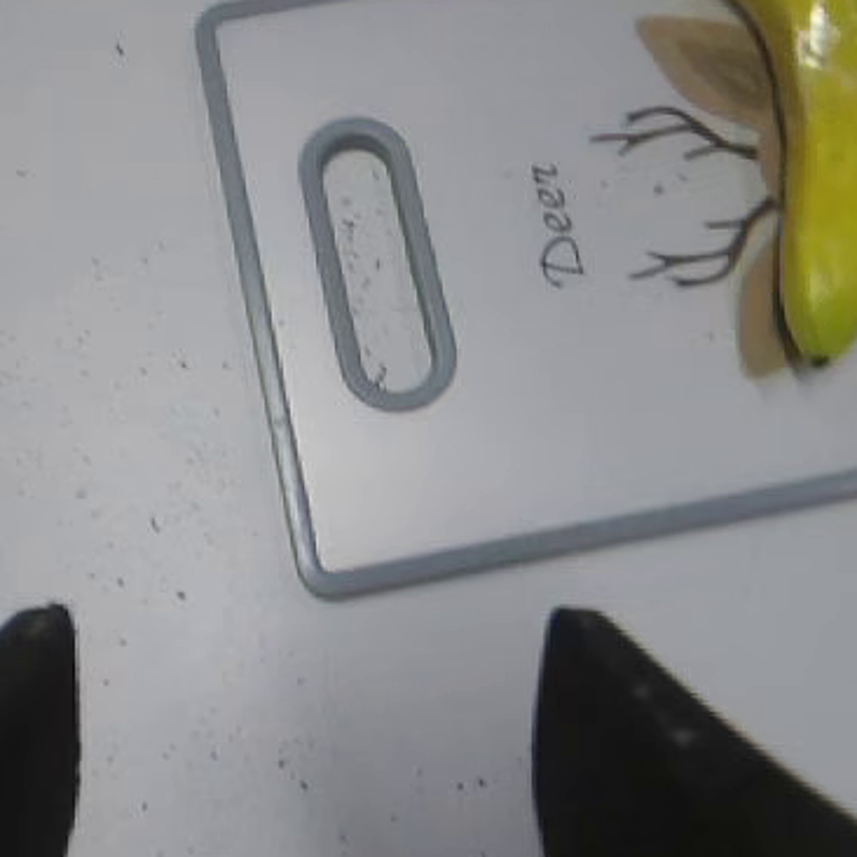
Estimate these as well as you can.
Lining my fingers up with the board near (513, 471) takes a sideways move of seventy-one millimetres to the right.
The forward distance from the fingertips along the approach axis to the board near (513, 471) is two hundred forty-one millimetres.
